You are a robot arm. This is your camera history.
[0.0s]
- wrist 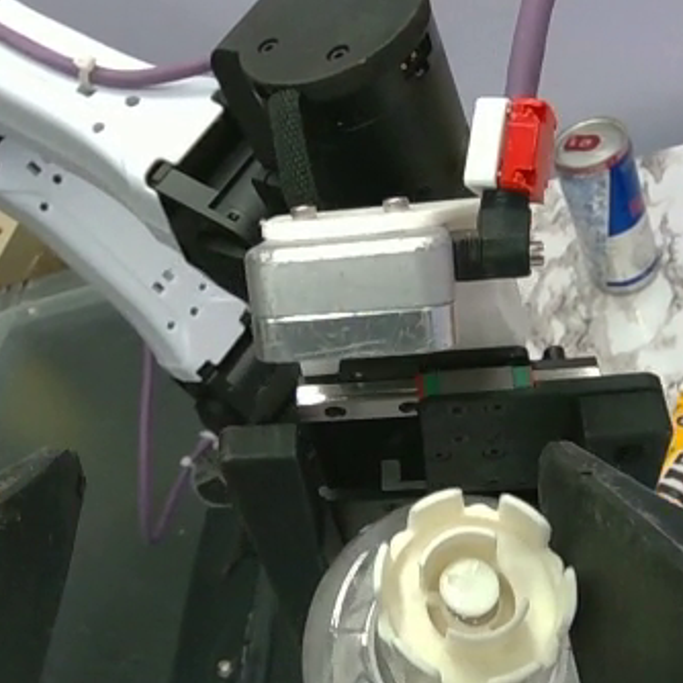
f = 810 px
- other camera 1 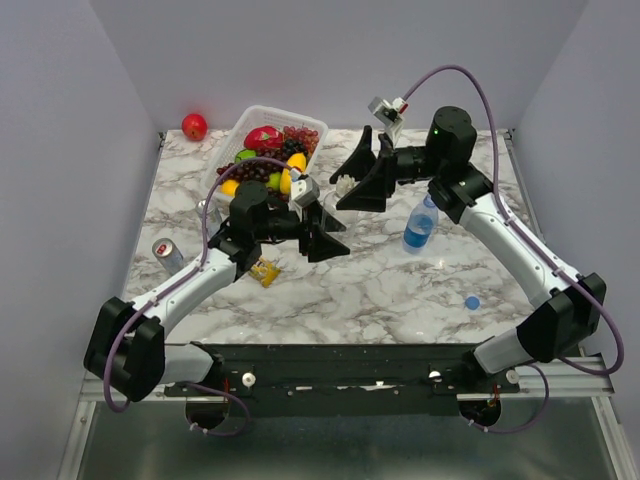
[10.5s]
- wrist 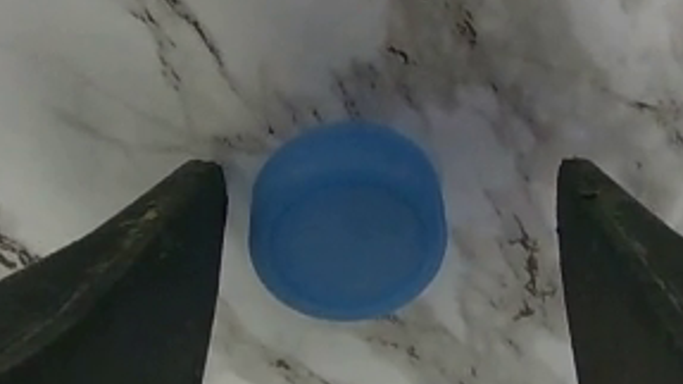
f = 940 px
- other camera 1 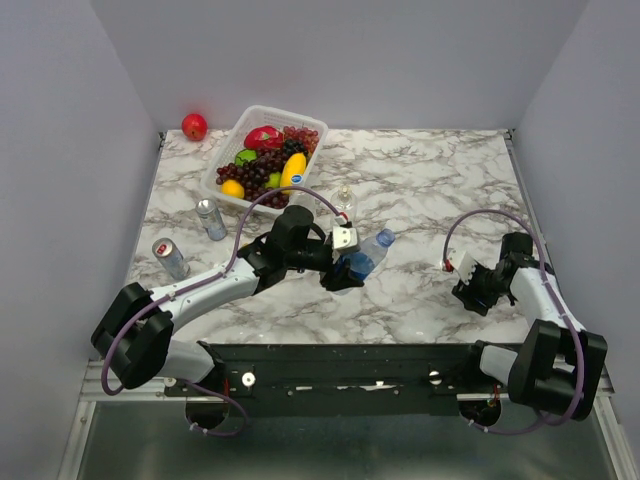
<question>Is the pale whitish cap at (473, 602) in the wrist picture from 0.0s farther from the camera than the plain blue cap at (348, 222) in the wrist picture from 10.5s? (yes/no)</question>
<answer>No.</answer>
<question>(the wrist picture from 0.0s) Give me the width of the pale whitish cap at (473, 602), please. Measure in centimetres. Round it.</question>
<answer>3</answer>
